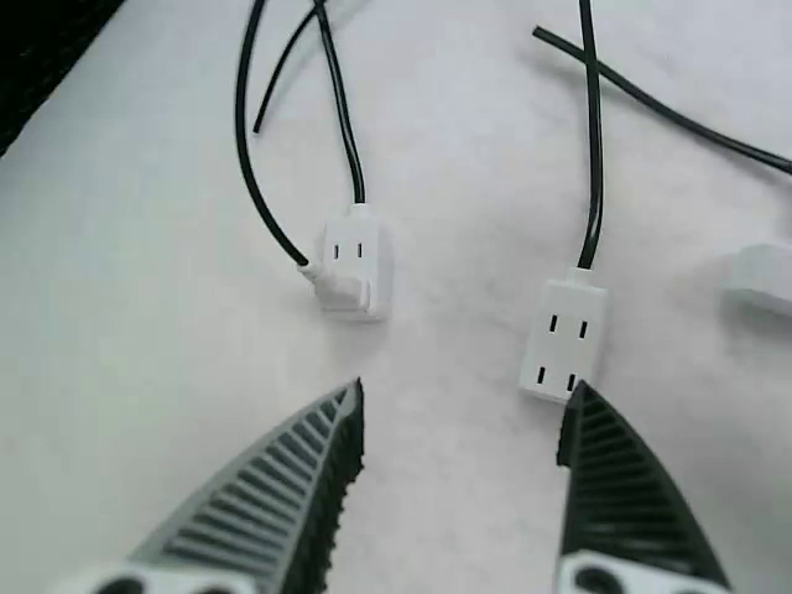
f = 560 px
1. Does a 6.2 centimetres opening suffice to grasp the white plug seen at (567, 327) across its width?
(A) Yes (B) No
(A)
2. Range to the white corded block seen at (760, 281)?
(A) 12 centimetres (B) 7 centimetres (C) 21 centimetres
(C)
3. What does the white plug seen at (567, 327) measure lengthwise?
(A) 4 centimetres (B) 6 centimetres
(B)
4. What's the straight distance from the white corded block seen at (760, 281) over to the white plug seen at (567, 327)?
(A) 22 centimetres (B) 7 centimetres (C) 12 centimetres
(B)
